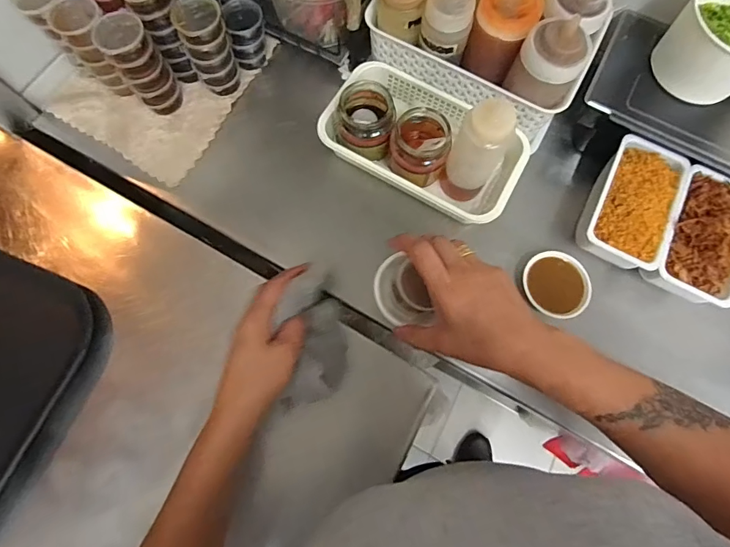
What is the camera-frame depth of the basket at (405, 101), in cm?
47.1
